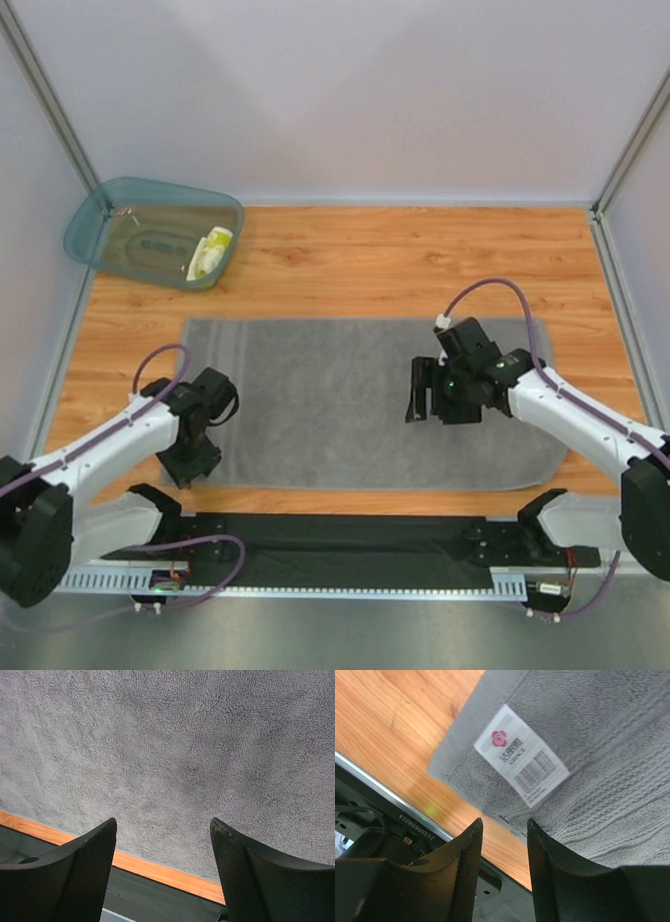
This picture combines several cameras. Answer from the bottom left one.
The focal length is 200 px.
[request] How far is the towel @ (172,748) from my fingertips? Say it as you would aloud.
[reply] six centimetres
